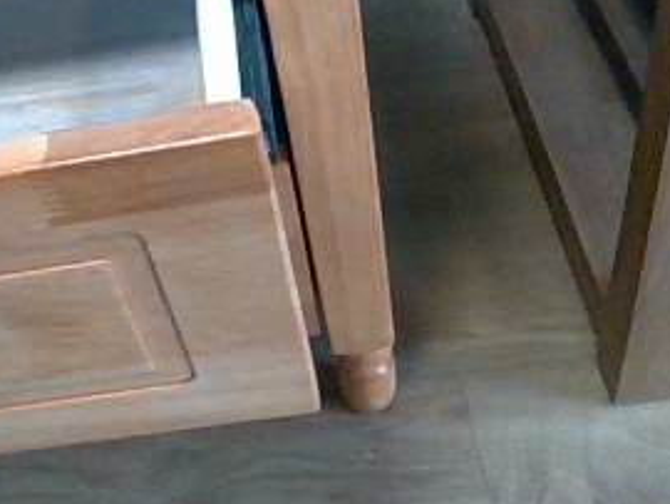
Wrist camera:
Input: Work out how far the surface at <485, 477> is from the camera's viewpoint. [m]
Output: I'd estimate 0.621 meters.
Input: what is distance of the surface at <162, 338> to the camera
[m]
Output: Its depth is about 0.315 meters.
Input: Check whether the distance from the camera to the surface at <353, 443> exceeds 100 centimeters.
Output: No
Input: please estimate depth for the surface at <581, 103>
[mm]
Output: Close to 720 millimeters.
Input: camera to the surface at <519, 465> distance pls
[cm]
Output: It's about 62.4 centimeters away.
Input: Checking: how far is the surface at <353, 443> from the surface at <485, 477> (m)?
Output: roughly 0.081 meters
